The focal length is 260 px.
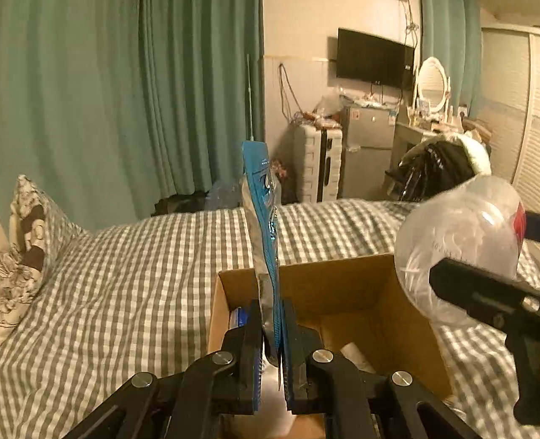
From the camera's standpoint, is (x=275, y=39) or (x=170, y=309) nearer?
(x=170, y=309)

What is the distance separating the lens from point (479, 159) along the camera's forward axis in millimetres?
985

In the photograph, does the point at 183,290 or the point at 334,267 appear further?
the point at 183,290

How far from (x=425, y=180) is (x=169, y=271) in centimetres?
129.7

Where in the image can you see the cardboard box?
(367, 290)

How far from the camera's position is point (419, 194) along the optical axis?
121.7 centimetres

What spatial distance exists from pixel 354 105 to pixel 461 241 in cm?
185.9

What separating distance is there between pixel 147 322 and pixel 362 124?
5.919ft

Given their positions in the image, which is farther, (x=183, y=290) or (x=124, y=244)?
(x=124, y=244)

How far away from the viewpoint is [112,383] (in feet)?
0.81

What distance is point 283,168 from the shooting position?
1956 mm

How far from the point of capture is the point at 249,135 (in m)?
2.10

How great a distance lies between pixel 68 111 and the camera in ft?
2.53

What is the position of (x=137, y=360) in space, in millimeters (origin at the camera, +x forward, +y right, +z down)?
(281, -181, 187)

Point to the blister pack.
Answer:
(264, 223)

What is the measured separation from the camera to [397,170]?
4.878 ft

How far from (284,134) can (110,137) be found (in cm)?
134.7

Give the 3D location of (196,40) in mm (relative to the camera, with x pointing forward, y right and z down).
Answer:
(1621, -563, -1422)

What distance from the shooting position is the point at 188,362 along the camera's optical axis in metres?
0.29
